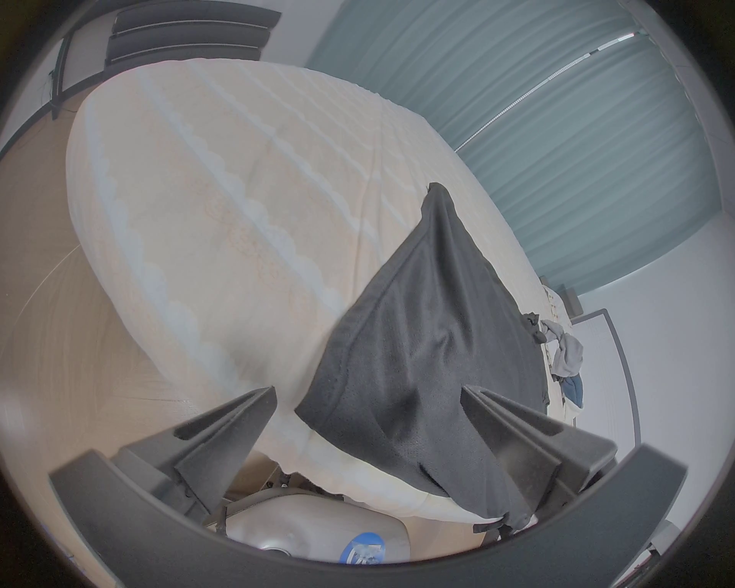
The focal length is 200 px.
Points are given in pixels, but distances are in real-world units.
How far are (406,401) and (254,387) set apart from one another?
0.102m

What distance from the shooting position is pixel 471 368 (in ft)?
0.627

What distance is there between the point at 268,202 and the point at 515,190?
1735mm

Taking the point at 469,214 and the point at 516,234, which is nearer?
the point at 469,214

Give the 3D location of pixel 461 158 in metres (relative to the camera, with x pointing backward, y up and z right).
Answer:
(-1.216, 1.020, 0.706)

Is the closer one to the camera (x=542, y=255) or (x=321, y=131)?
(x=321, y=131)

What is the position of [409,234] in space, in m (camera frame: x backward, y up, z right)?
(-0.215, 0.067, 0.049)

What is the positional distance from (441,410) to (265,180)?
0.235 metres

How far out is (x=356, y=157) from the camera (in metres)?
0.227

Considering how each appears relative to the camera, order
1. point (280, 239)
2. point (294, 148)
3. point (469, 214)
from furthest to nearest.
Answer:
point (469, 214) > point (294, 148) > point (280, 239)

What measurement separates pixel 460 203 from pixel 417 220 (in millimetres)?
268

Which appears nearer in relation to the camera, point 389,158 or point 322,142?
point 322,142

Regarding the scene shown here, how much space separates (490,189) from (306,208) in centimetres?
166.7

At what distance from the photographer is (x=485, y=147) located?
1090 millimetres

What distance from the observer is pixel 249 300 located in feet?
0.330

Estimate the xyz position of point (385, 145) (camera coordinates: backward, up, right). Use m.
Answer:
(-0.303, 0.266, 0.034)

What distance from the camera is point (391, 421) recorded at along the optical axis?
123 mm

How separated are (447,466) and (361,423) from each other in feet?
0.347

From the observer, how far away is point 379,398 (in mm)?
124

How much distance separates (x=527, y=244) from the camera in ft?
4.499

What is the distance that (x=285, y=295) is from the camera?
0.374ft

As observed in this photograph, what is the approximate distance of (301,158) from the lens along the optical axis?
6.49 inches

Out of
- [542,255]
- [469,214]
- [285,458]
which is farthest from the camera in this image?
[542,255]
